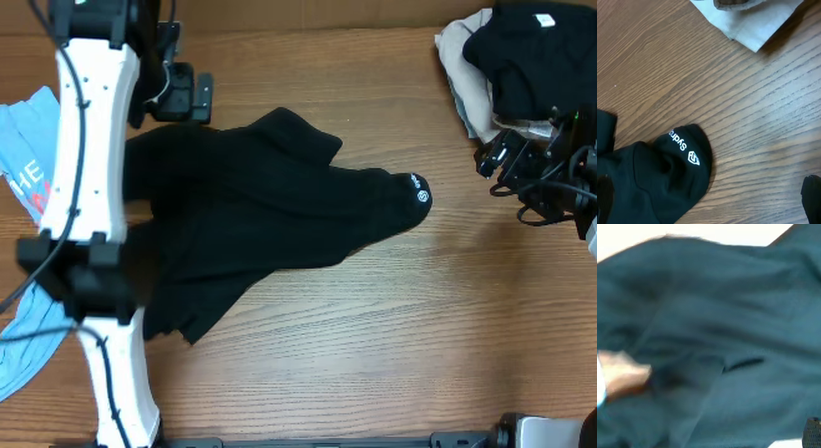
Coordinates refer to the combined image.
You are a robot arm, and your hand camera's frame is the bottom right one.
Before grasping the shirt at (753, 346), does the gripper need to go left?
A. Yes
B. No
B. No
From the tips of the fingers, how far forward along the approach axis is the shirt at (753, 346)?
A. 676 mm
B. 200 mm
C. 109 mm
D. 368 mm
B. 200 mm
